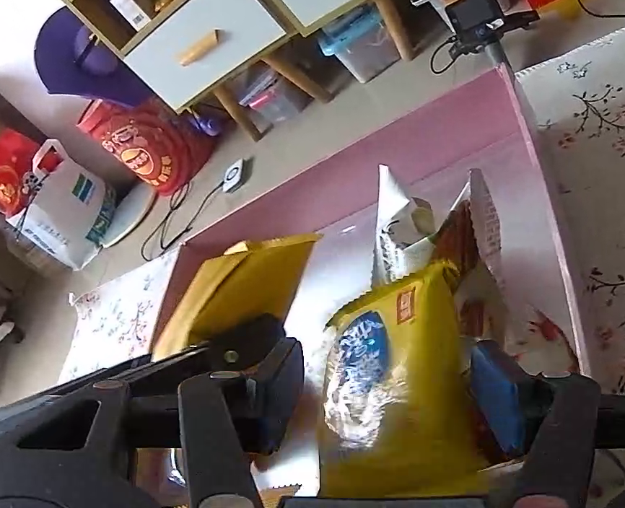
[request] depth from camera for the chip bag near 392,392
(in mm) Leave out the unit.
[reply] 123
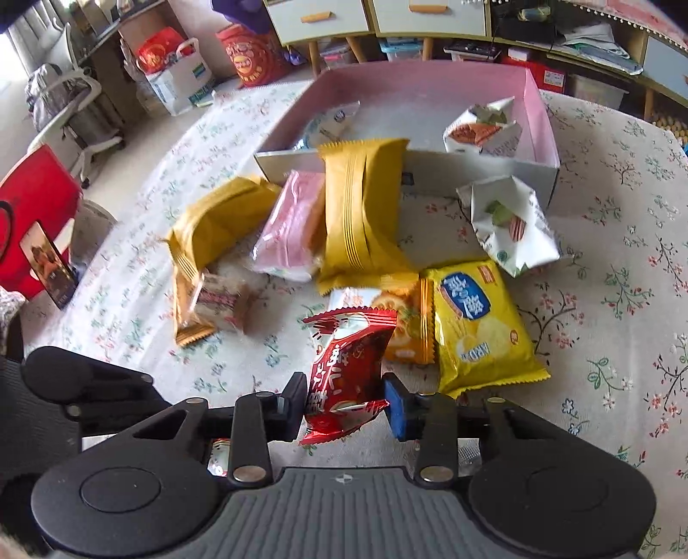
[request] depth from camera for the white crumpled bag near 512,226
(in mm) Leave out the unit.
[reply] 167
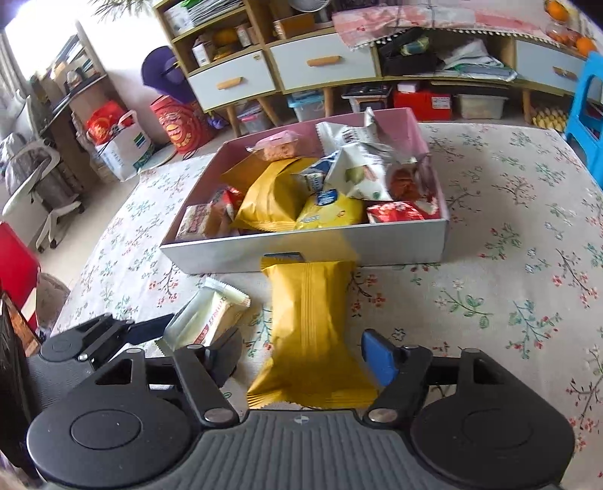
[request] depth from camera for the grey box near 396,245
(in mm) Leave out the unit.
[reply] 190
